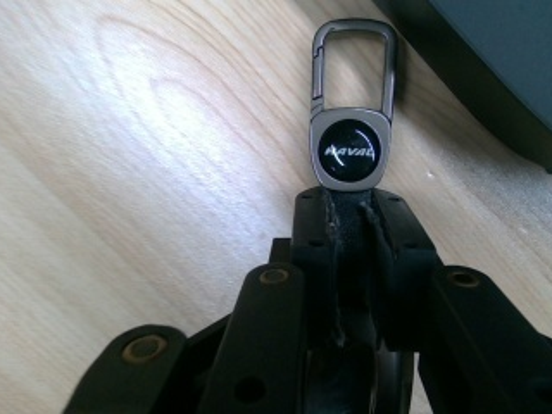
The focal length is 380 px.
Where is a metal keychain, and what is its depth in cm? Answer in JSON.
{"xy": [349, 130], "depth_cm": 8.2}
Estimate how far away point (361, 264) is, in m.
0.088
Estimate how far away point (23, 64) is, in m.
0.103
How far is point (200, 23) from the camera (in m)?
0.099
